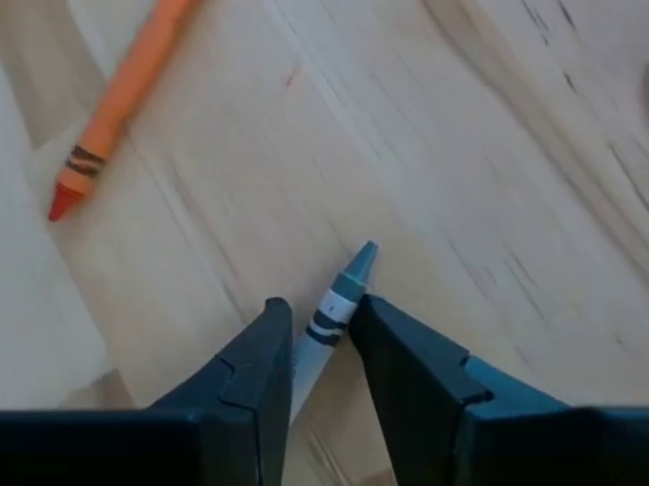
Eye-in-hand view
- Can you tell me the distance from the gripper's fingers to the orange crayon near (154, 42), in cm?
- 7.8 cm
